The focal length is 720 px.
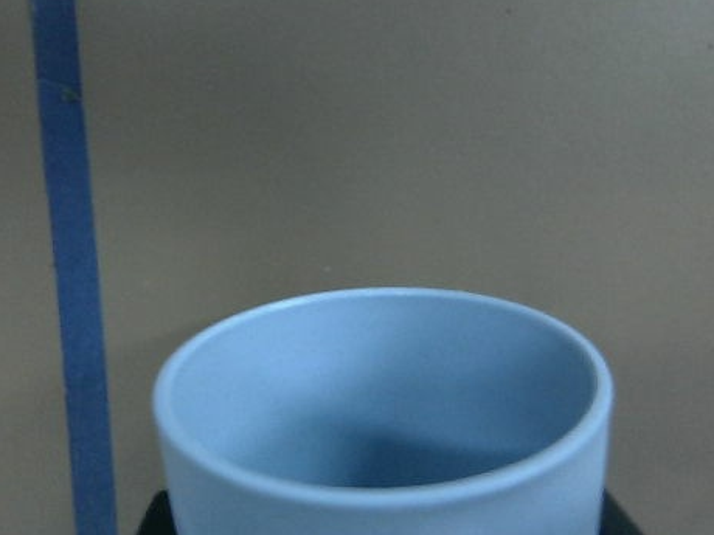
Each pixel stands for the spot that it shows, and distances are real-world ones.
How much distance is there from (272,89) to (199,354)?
6.4 cm

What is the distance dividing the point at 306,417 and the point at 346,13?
0.310 feet

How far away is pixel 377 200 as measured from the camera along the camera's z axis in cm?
17.6

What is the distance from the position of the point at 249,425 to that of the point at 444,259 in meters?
0.063

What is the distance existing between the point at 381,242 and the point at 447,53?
4.8cm

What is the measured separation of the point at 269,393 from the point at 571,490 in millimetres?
65

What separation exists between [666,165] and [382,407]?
0.095 metres

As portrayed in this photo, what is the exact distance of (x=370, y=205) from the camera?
0.576 feet

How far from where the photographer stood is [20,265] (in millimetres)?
165

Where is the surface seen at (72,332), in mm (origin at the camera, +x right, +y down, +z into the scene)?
(-68, 16, 168)

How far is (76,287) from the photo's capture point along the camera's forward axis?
0.167 meters

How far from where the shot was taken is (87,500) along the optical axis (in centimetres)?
17.4

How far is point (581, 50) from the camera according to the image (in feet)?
0.586

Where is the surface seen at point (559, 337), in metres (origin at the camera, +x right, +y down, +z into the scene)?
(0.051, 0.017, 0.184)

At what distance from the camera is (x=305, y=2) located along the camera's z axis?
6.58 inches

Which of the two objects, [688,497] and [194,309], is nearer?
[194,309]

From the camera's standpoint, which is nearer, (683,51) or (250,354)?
(250,354)

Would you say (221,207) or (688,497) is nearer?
(221,207)

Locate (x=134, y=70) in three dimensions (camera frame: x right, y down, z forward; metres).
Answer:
(-0.051, -0.045, 0.163)

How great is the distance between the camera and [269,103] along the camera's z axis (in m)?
0.169

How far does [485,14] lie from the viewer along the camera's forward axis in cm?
17.4
